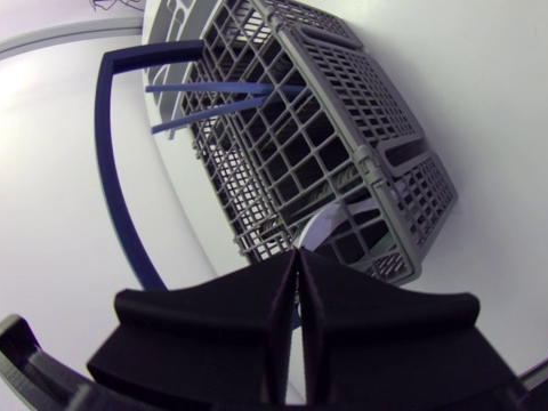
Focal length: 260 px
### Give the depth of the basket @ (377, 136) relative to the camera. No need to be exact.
13 cm

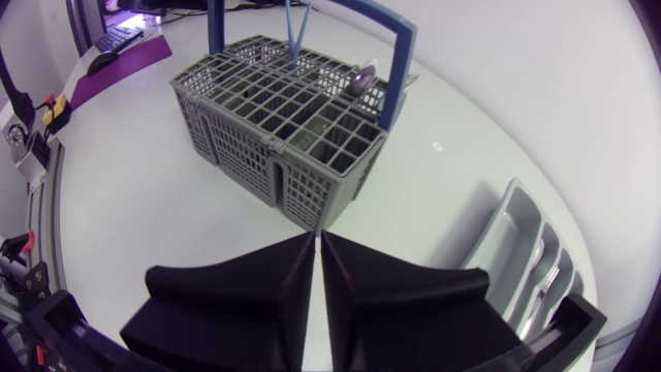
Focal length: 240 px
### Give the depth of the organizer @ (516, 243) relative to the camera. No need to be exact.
26 cm

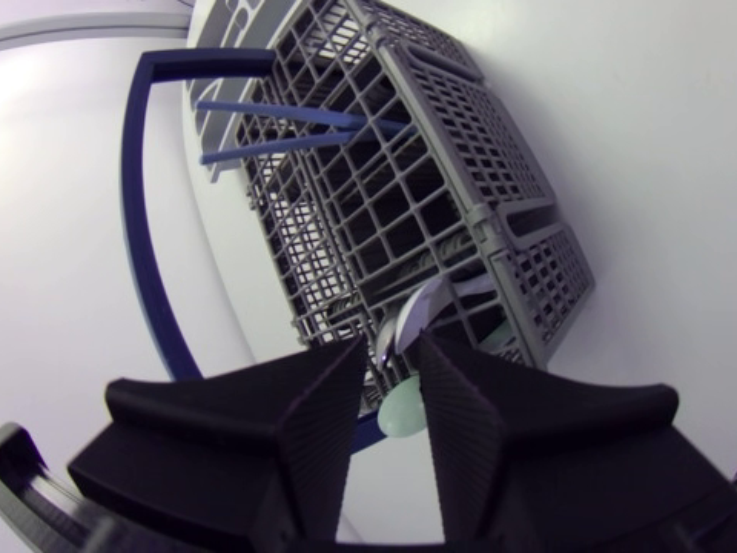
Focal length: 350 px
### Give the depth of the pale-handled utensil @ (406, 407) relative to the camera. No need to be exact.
13 cm

